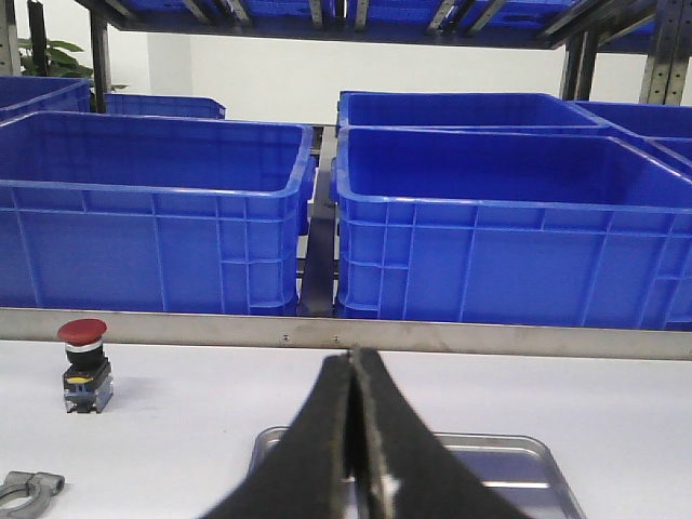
approach-axis distance from the fingertips to the tray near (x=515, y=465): 24 cm
the tray left/right of gripper: right
Tool tip up/down in camera frame to the tray: down
